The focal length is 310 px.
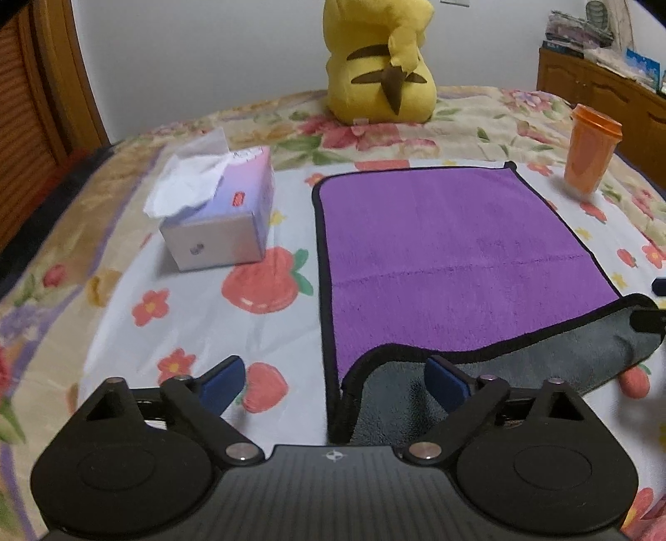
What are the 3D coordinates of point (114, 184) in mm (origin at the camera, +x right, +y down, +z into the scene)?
(-414, -193, 445)

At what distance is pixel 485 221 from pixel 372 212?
0.121m

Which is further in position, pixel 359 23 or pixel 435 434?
pixel 359 23

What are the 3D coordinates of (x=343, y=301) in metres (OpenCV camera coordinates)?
(0.005, 0.010, 0.232)

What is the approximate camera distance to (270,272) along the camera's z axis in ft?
0.873

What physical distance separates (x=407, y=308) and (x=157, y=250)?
0.877 feet

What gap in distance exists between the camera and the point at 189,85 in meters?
1.194

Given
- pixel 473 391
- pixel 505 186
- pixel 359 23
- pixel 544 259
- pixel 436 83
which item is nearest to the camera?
pixel 473 391

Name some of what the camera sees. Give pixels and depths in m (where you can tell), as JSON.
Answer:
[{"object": "grey underside", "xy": [499, 374]}, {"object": "wooden cabinet", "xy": [604, 92]}, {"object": "tissue box", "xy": [220, 212], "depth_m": 0.239}, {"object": "orange lidded cup", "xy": [592, 154]}, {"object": "raised hem", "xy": [610, 336]}, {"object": "yellow plush toy", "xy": [382, 67], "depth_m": 0.467}]

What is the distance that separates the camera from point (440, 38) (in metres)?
1.141

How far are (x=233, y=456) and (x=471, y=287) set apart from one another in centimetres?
22.3

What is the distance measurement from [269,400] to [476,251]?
0.703ft

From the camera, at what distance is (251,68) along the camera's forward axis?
3.930ft

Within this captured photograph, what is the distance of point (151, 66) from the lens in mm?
1051

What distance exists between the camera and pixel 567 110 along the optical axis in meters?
0.663

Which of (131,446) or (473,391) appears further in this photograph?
(473,391)

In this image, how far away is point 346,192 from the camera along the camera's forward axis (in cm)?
34.3

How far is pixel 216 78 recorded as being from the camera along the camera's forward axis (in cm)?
120.1
